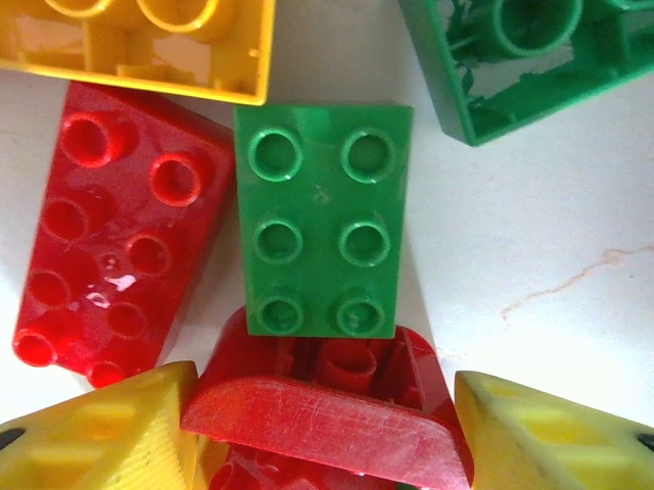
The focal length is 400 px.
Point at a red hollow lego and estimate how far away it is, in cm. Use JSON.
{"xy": [327, 409], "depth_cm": 7.6}
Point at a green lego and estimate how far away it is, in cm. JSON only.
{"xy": [322, 219], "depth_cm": 7.4}
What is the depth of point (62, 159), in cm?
7.2
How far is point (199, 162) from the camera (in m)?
0.071
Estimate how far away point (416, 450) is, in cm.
7.8
